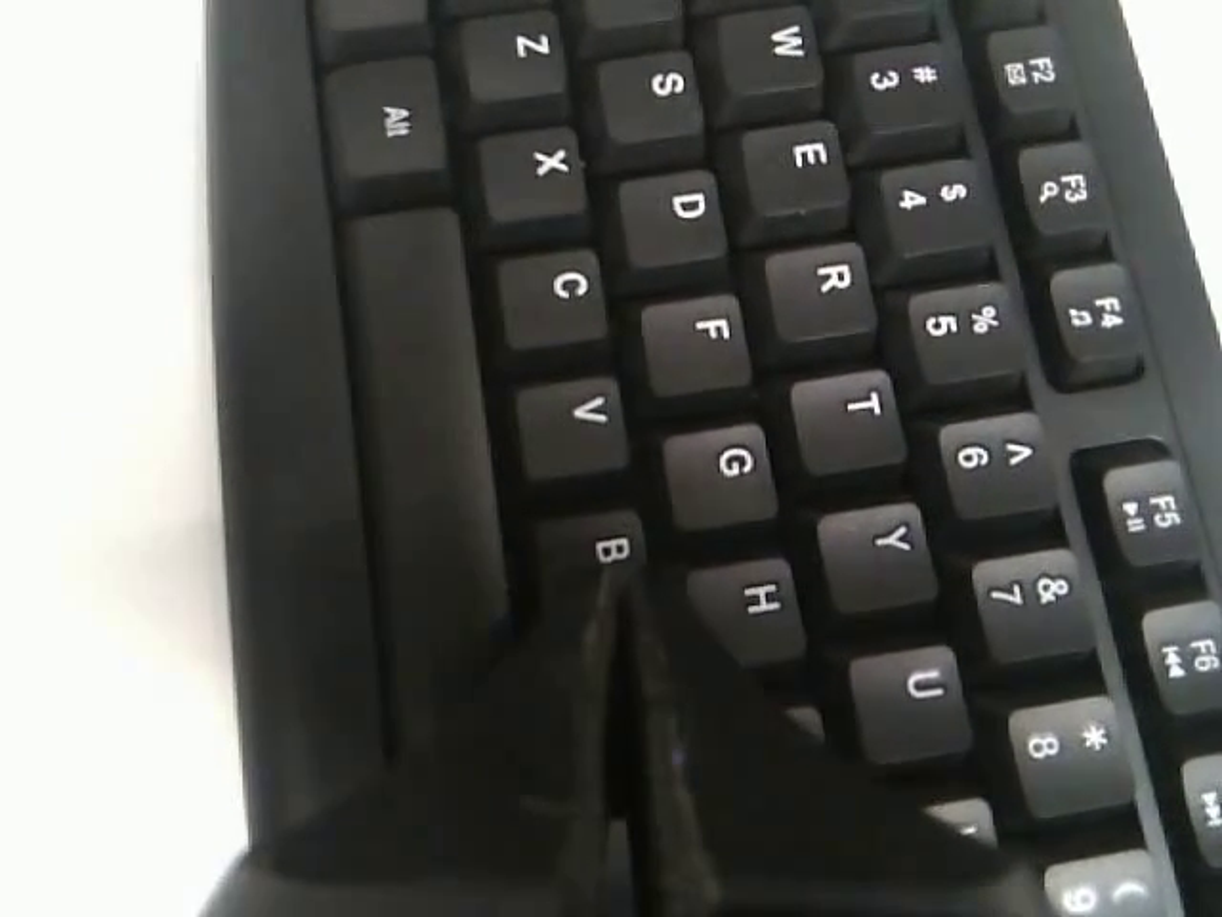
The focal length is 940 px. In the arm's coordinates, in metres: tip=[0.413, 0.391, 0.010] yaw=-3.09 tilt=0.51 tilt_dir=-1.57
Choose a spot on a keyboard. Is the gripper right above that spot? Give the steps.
Keyboard: pixel (766, 289)
Going straight down, the gripper lands at: (620, 683)
Offset right in the image ~ 0.020 m
Offset up in the image ~ 0.054 m
Image right, in the arm's axes = (cos(yaw), sin(yaw)) = (cos(-3.09), sin(-3.09)) = (-0.999, -0.052)
Image up, in the arm's axes = (-sin(yaw), cos(yaw)) = (0.052, -0.999)
Move = offset right * image right + offset up * image up = 0.020 * (-0.999, -0.052) + 0.054 * (0.052, -0.999) = (-0.017, -0.055) m
Target = tip + move = (0.413, 0.391) + (-0.017, -0.055) = (0.396, 0.336) m
Distance to move = sqrt((-0.017)**2 + (-0.055)**2) = 0.058 m
Lined up (within 0.02 m)? 0.058 >= 0.02, so no
